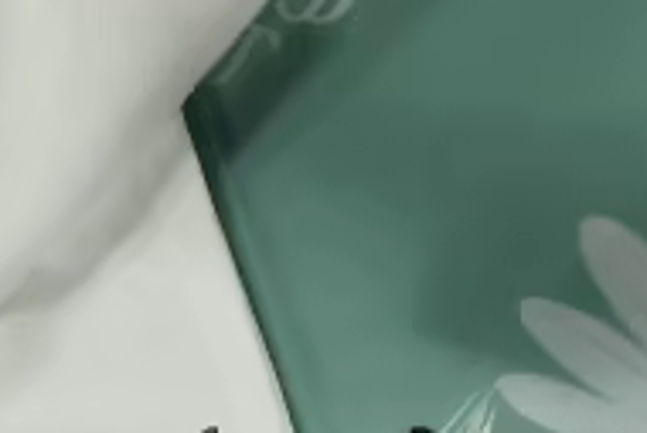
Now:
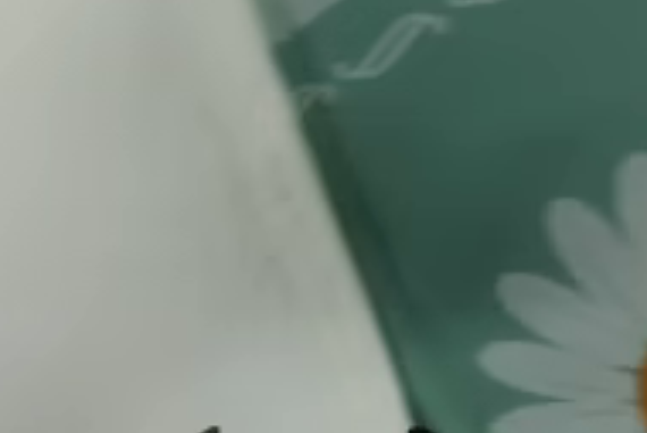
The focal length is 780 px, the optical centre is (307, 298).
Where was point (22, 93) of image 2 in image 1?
out of view
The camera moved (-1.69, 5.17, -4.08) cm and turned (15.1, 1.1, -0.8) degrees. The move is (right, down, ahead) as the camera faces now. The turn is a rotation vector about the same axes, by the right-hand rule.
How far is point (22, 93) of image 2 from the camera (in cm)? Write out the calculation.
Same point in image 1: out of view, so can't triangulate
Depth ≈ 31.0 cm
